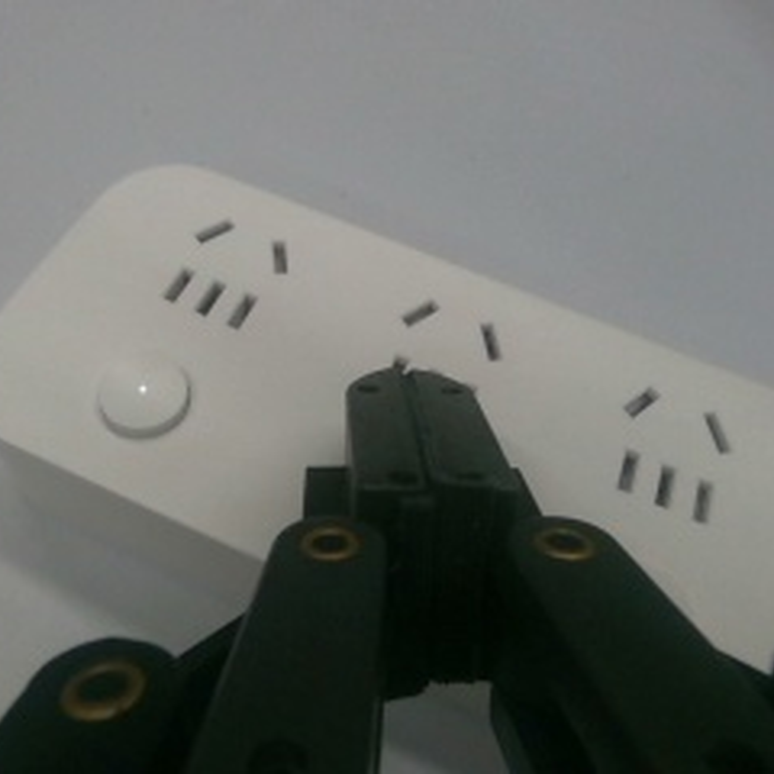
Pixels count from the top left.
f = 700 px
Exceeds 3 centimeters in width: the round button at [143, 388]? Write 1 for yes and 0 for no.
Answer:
0
